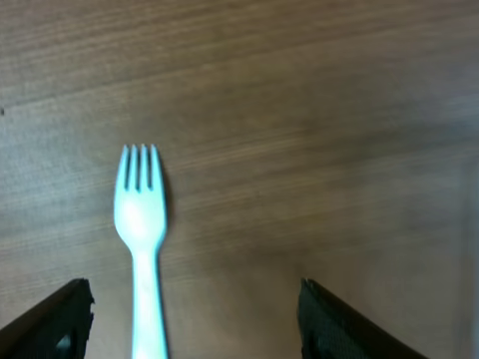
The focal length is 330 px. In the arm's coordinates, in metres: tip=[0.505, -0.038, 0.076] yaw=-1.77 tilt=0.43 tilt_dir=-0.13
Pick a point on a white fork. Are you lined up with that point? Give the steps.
White fork: pixel (139, 198)
Spot straight below the gripper: (199, 236)
Error right in the image ≈ -0.033 m
Error up in the image ≈ 0.021 m
Image right, in the arm's axes = (cos(yaw), sin(yaw)) = (cos(-1.77), sin(-1.77)) = (-0.198, -0.980)
Image up, in the arm's axes = (-sin(yaw), cos(yaw)) = (0.980, -0.198)
Move = error right × image right + error up × image up = -0.033 × (-0.198, -0.980) + 0.021 × (0.980, -0.198) = (0.027, 0.028) m
Target = tip + move = (0.505, -0.038) + (0.027, 0.028) = (0.532, -0.010) m
Length of the move = √(0.027² + 0.028²) = 0.039 m
Lined up (within 0.02 m)? 0.039 ≥ 0.02, so no
